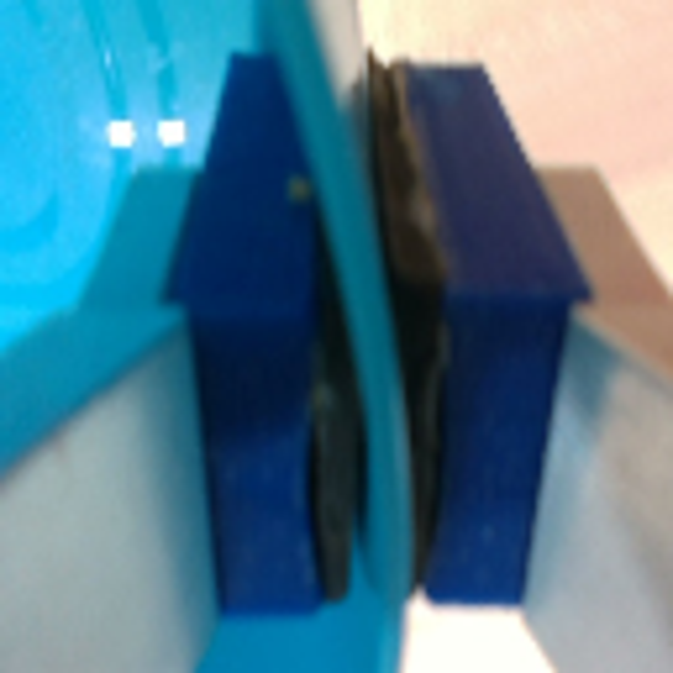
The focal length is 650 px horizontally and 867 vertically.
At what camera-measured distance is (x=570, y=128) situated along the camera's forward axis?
17.7cm

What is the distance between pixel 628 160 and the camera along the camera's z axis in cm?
18.3

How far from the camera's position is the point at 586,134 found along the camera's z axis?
0.586ft

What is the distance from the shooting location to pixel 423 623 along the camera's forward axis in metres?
0.28

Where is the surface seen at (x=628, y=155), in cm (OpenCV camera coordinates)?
(8.1, -3.7, 18.2)

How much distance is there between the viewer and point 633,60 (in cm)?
17.0

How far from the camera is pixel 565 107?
0.17 m

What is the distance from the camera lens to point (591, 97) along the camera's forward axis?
0.570ft

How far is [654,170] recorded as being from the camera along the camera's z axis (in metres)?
0.18

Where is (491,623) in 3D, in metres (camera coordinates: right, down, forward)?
(0.067, 0.094, 0.286)

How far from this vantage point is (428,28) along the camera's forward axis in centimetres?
16.2

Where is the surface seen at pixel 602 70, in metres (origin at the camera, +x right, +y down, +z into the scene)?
(0.069, -0.051, 0.170)
